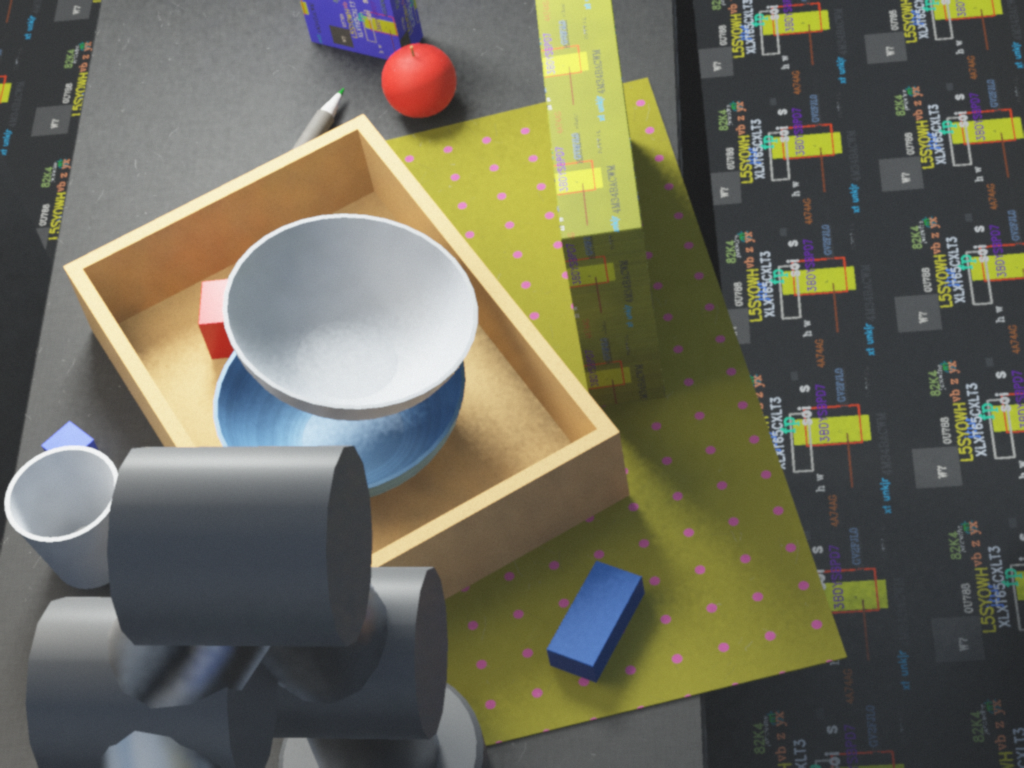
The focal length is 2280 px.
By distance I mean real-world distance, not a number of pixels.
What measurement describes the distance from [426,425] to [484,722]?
246 mm

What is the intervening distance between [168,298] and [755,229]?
4.438 feet

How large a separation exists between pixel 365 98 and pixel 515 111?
0.131 m

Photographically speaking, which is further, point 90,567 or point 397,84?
point 397,84

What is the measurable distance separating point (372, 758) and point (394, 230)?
42.9 centimetres

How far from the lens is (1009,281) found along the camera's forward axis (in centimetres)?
288.6

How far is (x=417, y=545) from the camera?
1.523 metres

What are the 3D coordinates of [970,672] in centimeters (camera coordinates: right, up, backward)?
(51.3, -32.3, -255.3)

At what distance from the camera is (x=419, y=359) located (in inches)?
64.96

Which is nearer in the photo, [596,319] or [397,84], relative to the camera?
[596,319]

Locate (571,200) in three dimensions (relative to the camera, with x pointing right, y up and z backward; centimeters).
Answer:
(4.0, 12.4, -154.2)

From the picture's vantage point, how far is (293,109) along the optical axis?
6.246 ft

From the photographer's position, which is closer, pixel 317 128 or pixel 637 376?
pixel 637 376

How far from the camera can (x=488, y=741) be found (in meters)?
1.509

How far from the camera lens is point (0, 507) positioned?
2.142 metres

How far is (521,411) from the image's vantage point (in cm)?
167.1

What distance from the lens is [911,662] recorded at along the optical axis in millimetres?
2571
